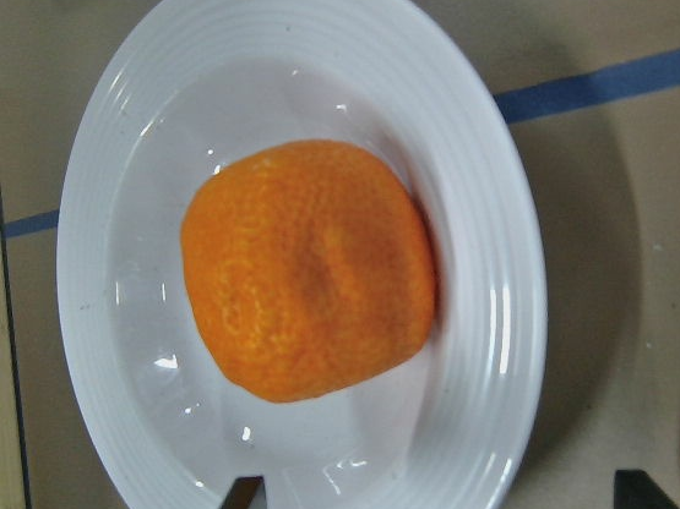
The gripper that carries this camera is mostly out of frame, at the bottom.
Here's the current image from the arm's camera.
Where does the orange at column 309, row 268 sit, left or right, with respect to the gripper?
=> left
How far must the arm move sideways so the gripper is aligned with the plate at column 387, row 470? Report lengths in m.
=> 0.014 meters to the left
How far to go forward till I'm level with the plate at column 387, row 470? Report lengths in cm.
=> 2.3 centimeters
